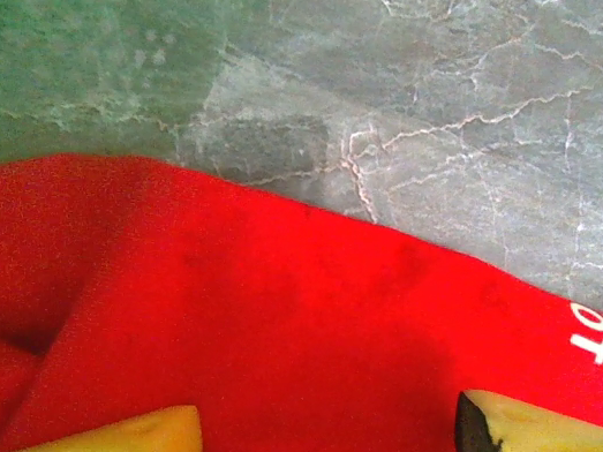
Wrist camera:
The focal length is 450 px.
Please report the distance between the lens and the surface at column 415, row 269. Measure in cm.
9.5

How far is the surface at column 133, row 250 away from the surface at column 99, row 187, in cm?
1.4

What's the distance to the surface at column 431, row 376 from the camera position, in cm?
9.4

Compute the depth of the surface at column 497, row 189 in camera coordinates. Measure in cm.
9.9

Along the viewing direction, how far away is the surface at column 99, row 187, in cm?
8.7

For this image, determine the depth of the surface at column 133, row 250. Measure in cm.
8.6

